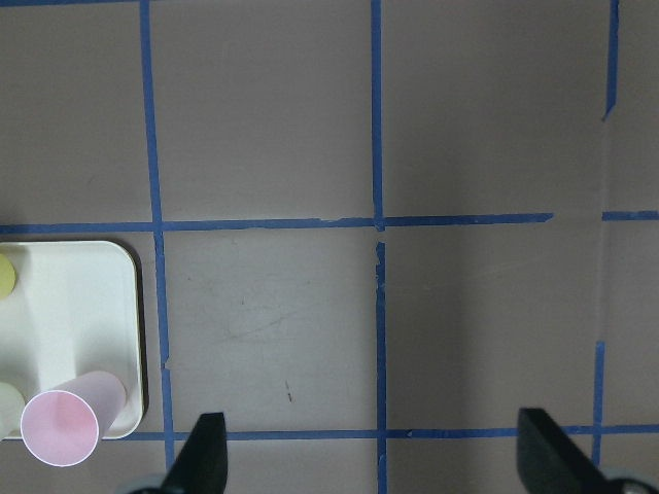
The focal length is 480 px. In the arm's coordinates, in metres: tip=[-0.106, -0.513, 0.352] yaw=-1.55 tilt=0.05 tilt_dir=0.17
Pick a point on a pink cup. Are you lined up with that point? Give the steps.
Pink cup: pixel (61, 428)
Going straight down, the gripper lands at: (349, 281)
Gap right in the image ≈ -0.288 m
Gap up in the image ≈ -0.130 m
Image right, in the arm's axes = (cos(yaw), sin(yaw)) = (cos(-1.55), sin(-1.55)) = (0.021, -1.000)
Image up, in the arm's axes = (-sin(yaw), cos(yaw)) = (1.000, 0.021)
Move = gap right * image right + gap up * image up = -0.288 * (0.021, -1.000) + (-0.130) * (1.000, 0.021) = (-0.136, 0.285) m
New position = tip + move = (-0.106, -0.513) + (-0.136, 0.285) = (-0.242, -0.228) m
Distance to move = sqrt((-0.136)^2 + 0.285^2) = 0.316 m
Lined up (within 0.02 m)? 0.316 >= 0.02, so no
